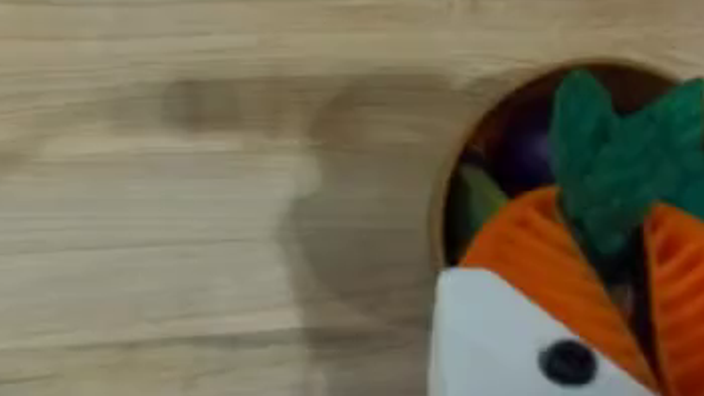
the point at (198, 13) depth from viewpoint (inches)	15.1
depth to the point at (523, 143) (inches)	12.6
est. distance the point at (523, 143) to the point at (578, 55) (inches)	4.1
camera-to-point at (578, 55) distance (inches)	15.5
